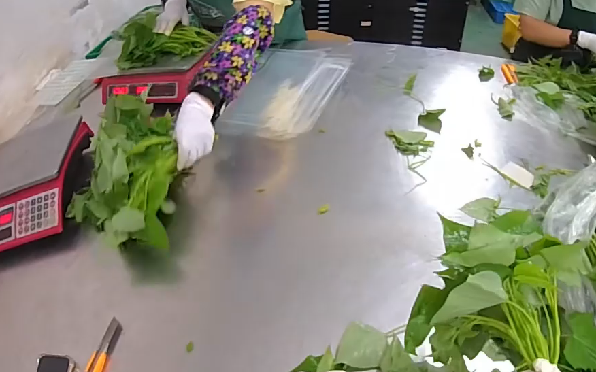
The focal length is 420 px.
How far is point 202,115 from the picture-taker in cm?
81.0

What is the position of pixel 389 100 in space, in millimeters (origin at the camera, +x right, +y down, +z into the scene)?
(214, -214, 1002)

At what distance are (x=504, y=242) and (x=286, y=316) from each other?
355 mm

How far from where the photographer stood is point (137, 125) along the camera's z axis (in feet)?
2.57

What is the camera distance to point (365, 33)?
8.315 ft

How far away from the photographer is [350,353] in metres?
0.52

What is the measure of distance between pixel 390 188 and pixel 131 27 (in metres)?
0.83

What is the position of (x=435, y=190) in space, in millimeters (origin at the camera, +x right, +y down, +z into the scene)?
(260, 6, 767)

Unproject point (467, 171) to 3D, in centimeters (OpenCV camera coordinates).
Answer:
(33.9, -3.6, 79.9)

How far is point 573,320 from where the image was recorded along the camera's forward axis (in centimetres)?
43.2

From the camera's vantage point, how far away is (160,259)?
71.8cm

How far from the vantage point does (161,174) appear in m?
0.71

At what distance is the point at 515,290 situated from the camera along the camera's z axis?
1.127ft

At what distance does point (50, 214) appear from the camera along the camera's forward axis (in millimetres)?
763
